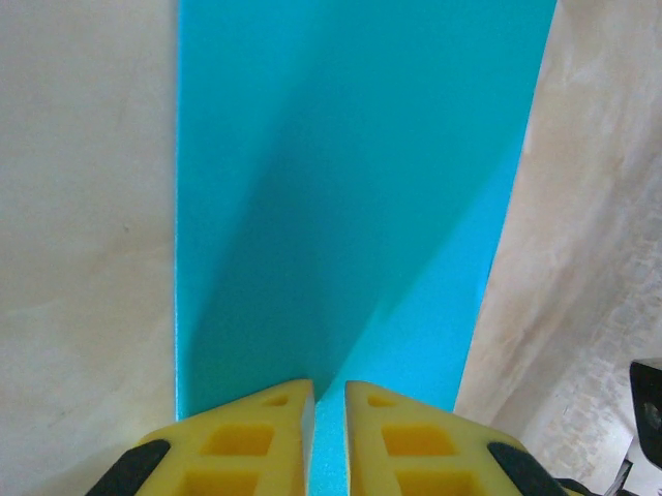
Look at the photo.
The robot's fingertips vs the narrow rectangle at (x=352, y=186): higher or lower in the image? Lower
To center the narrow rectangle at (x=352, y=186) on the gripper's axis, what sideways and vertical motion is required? 0.5 cm right / 4.8 cm up
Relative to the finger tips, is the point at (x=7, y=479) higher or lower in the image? Lower
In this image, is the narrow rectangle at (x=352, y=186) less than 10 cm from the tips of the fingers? Yes
